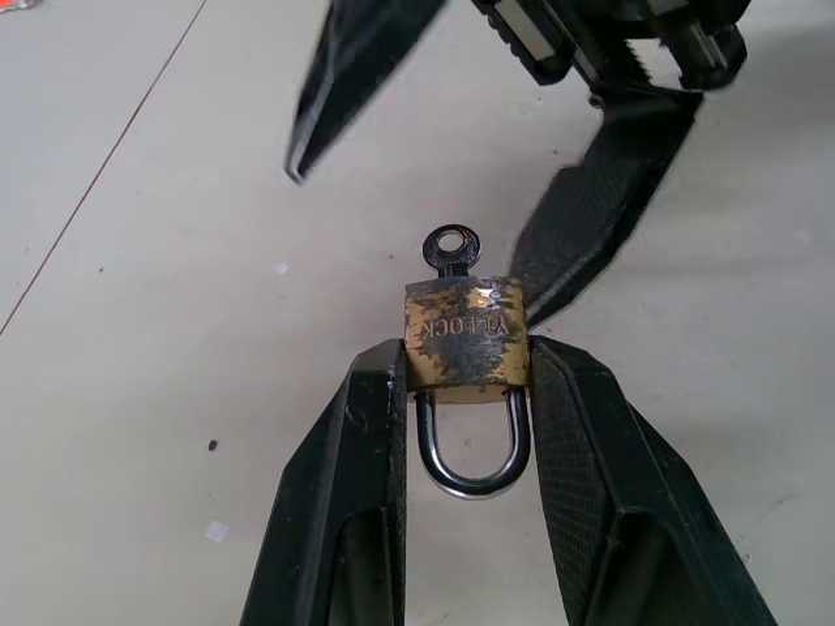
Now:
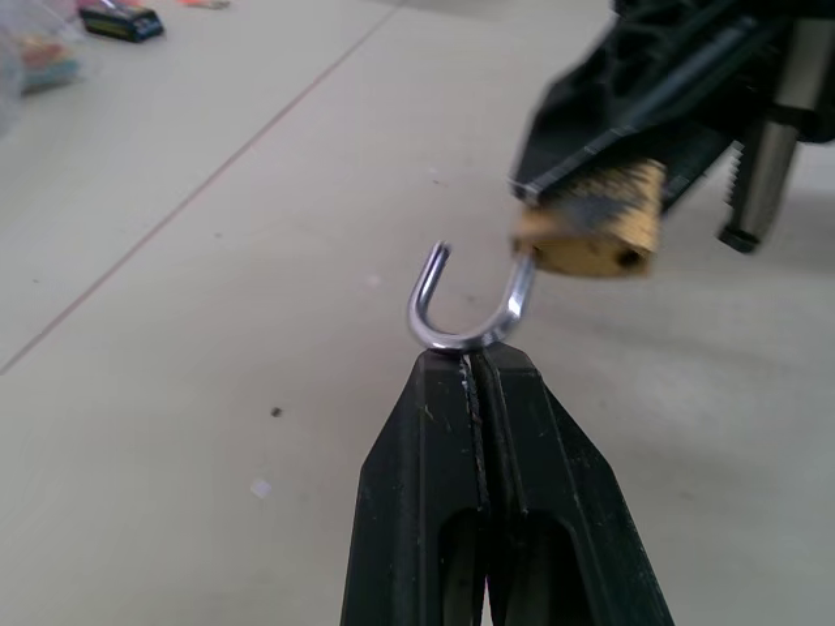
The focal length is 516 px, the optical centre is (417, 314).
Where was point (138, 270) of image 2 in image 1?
[24, 336]
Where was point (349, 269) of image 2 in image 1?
[251, 264]
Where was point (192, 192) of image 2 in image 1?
[60, 229]
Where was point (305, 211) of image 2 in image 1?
[190, 214]
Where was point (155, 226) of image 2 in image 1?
[29, 280]
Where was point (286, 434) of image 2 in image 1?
[229, 466]
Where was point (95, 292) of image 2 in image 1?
out of view
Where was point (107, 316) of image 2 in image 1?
[3, 397]
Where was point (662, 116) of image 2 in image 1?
moved
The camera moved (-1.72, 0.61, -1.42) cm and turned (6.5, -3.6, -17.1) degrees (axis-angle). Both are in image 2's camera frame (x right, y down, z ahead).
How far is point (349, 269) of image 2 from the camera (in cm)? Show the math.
Same point in image 1: (251, 264)
Lens distortion: small
Corrected for the turn = (251, 264) rotated by (-6.5, 3.6, 17.1) degrees = (300, 282)
Shift in x = 300 - 349 = -49 px
Pixels from centre = 300 - 417 = -117 px
Depth = (focal length * move right - pixels from centre * move ahead) / shift = (516 * (-1.72) - (-117) * (-1.42)) / (-49) = (-887.52 - 166.14) / (-49) = -1053.66 / (-49) = 21.5 cm
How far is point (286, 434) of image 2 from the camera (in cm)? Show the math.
Same point in image 1: (229, 466)
Lens distortion: small
Corrected for the turn = (229, 466) rotated by (-6.5, 3.6, 17.1) degrees = (214, 468)
Shift in x = 214 - 286 = -72 px
Pixels from centre = 214 - 417 = -203 px
Depth = (focal length * move right - pixels from centre * move ahead) / shift = (516 * (-1.72) - (-203) * (-1.42)) / (-72) = (-887.52 - 288.26) / (-72) = -1175.78 / (-72) = 16.3 cm
